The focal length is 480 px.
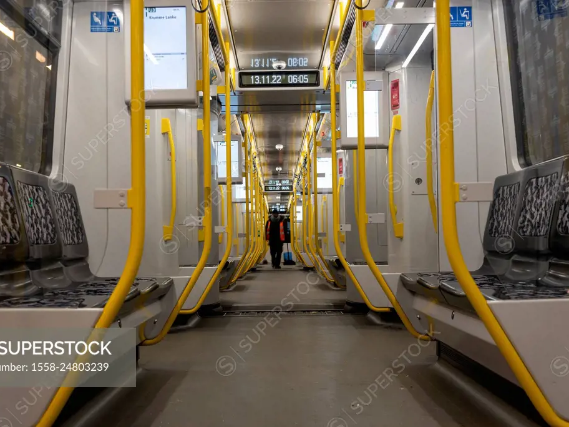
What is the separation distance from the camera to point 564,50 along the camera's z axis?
2.72 meters

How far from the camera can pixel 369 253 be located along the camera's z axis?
3292 mm

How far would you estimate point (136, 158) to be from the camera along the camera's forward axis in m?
1.74

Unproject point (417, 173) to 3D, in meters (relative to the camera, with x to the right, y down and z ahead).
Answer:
(1.19, -0.35, 4.33)

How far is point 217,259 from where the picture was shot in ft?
18.6

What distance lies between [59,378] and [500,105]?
3.07m

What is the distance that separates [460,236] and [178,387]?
1973 mm

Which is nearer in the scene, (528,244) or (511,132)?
(528,244)

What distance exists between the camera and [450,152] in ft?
5.92

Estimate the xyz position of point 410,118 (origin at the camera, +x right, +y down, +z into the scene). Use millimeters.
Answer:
(1158, -873, 4434)

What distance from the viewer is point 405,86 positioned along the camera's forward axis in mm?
4464

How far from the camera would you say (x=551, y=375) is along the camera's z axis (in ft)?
5.56

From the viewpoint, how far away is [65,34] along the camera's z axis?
312 cm

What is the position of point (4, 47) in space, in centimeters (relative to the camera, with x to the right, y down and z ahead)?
(-139, -82, 235)

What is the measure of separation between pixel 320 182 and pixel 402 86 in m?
5.79

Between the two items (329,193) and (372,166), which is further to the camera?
(329,193)

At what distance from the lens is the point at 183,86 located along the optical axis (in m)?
2.83

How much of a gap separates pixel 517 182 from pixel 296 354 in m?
1.82

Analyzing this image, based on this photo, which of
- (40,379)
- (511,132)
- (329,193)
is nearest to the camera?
(40,379)

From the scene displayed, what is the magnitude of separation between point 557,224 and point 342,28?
8.59 feet

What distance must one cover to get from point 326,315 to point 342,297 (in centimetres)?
163

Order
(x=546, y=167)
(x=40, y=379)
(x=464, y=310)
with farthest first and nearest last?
(x=546, y=167), (x=464, y=310), (x=40, y=379)
